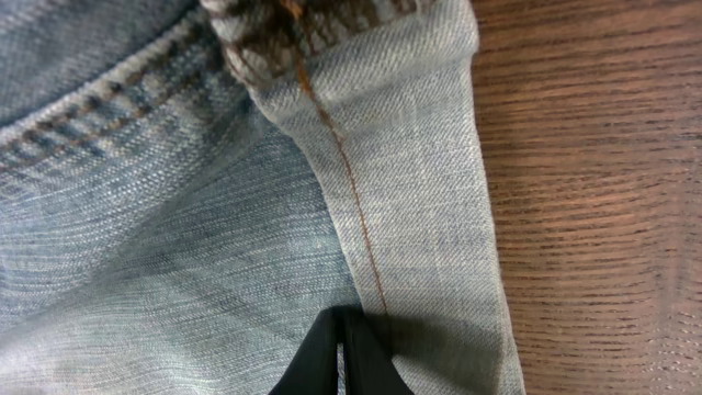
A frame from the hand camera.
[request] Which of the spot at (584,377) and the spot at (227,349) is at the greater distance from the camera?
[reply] spot at (227,349)
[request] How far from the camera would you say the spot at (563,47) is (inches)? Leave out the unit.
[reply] 2.9
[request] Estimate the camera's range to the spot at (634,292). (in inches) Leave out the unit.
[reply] 3.2
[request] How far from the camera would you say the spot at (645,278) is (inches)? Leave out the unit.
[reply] 3.1
